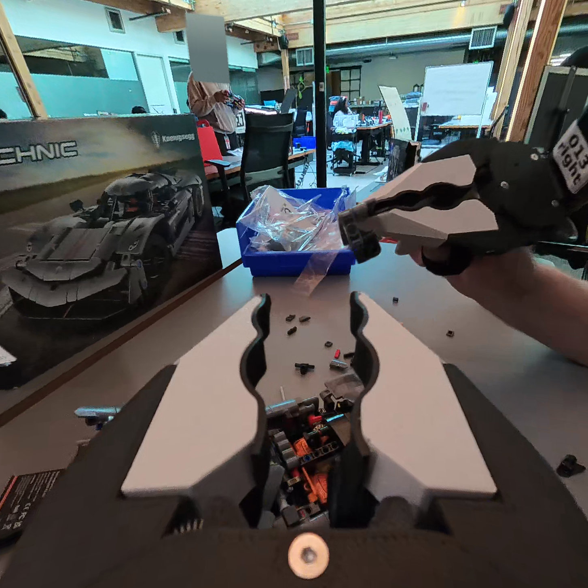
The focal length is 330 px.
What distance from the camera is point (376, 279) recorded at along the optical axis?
0.591 meters

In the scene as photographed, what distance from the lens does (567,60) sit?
148.3 centimetres

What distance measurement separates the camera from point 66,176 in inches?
16.17

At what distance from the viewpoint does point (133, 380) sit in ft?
1.281

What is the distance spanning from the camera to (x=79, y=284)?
0.439 metres

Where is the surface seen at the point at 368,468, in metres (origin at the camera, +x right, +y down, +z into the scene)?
(0.016, 0.038, 0.065)

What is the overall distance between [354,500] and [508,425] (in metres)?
0.164

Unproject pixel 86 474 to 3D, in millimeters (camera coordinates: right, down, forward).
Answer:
(-41, 36, 63)

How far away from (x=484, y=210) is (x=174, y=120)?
1.554 ft

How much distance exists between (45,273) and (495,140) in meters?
0.477

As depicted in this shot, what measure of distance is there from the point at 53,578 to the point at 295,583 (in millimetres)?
38

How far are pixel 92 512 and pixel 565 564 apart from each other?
0.080 m

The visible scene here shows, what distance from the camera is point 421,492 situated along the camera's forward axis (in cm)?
5.7

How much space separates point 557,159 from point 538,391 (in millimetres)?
231

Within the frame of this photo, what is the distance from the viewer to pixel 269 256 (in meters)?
0.590

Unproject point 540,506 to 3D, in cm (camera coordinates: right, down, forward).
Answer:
(4.5, 3.9, 5.2)

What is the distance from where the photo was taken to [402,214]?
22.1cm

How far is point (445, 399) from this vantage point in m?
0.076
